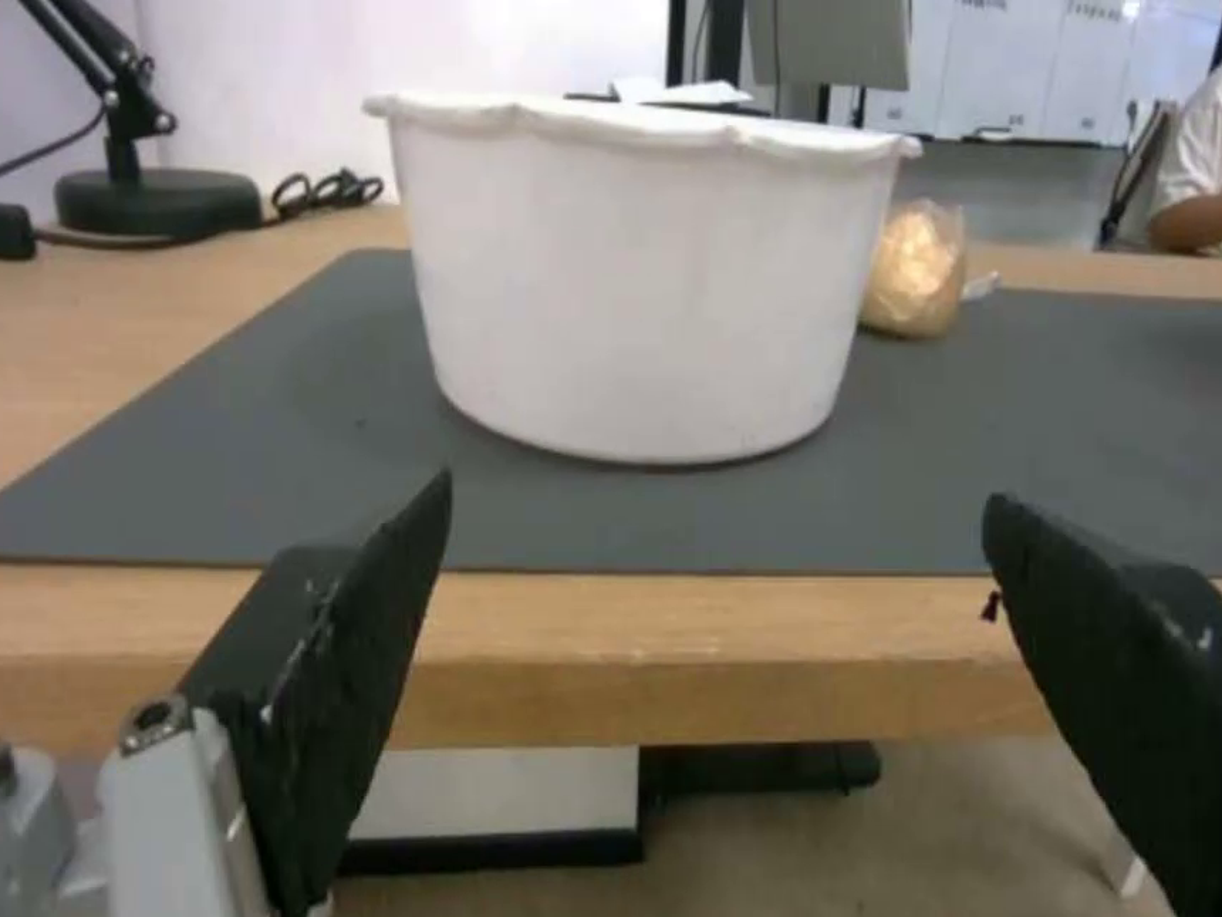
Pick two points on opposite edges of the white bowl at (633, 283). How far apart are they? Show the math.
Actual span ~ 18.4 cm
Edge pixels: (414, 261), (857, 307)
Span in the image = sqrt((857 - 414)**2 + (307 - 261)**2) = 445 px
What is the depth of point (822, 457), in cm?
31.1
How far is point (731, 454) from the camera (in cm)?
29.2
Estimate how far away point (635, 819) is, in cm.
111.1
